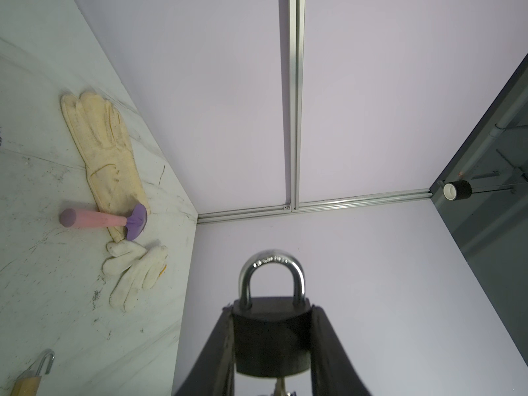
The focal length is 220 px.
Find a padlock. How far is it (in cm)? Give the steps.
Pixel: (272, 320)
Edges: (232, 313), (311, 313)
Span in pixels = 311 - 232 = 79 px
Real span ~ 3.2 cm
Distance = focal length * real span / span in pixels = 220 * 3.2 / 79 = 8.9 cm
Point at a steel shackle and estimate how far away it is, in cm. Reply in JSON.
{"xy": [267, 256], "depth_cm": 9.5}
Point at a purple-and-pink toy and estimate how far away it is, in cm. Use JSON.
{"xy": [74, 217], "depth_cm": 31.7}
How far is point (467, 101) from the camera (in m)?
0.612
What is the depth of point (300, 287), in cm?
9.6
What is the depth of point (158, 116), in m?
0.575
